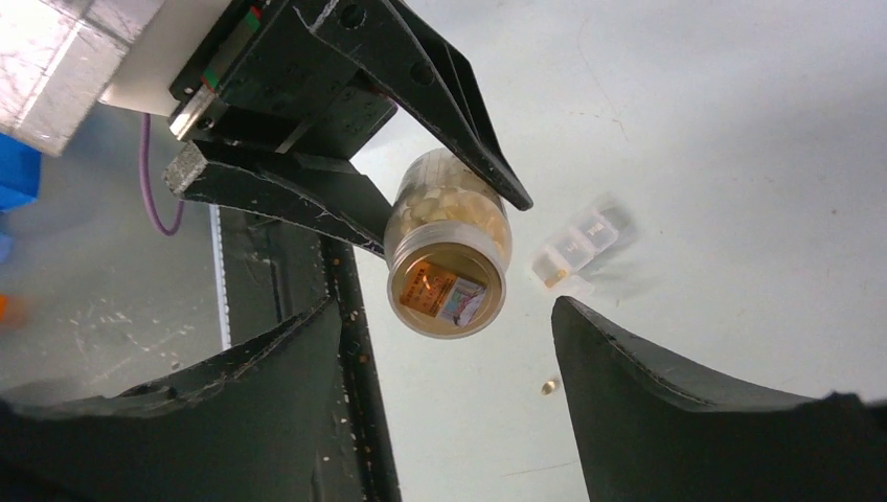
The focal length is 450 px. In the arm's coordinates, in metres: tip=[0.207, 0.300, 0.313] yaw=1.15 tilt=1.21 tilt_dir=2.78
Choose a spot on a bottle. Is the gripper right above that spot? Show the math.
Bottle: pixel (448, 230)
Spot straight below the gripper: (446, 306)
Offset right in the image: about 0.001 m
Offset up in the image: about 0.024 m
Image right, in the arm's axes = (cos(yaw), sin(yaw)) = (cos(1.15), sin(1.15)) = (0.408, 0.913)
Image up, in the arm's axes = (-sin(yaw), cos(yaw)) = (-0.913, 0.408)
Move = offset right * image right + offset up * image up = 0.001 * (0.408, 0.913) + 0.024 * (-0.913, 0.408) = (-0.022, 0.011) m
Target = tip + move = (0.207, 0.300) + (-0.022, 0.011) = (0.185, 0.311) m
Distance to move = sqrt((-0.022)^2 + 0.011^2) = 0.025 m
Lined up (within 0.02 m)? 0.025 >= 0.02, so no
